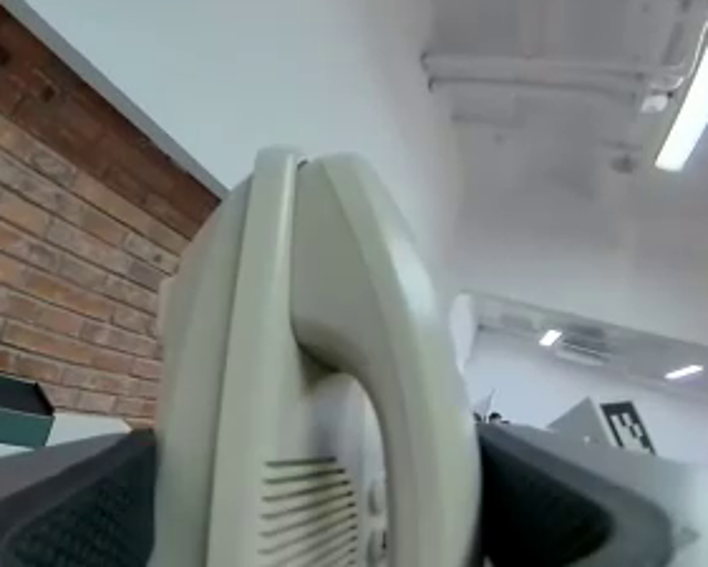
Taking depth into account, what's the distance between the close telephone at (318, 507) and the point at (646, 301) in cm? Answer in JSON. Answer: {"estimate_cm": 373.3}
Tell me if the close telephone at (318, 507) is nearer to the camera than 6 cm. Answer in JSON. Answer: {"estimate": false}
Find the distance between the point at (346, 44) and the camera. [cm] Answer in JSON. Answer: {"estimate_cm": 122.4}
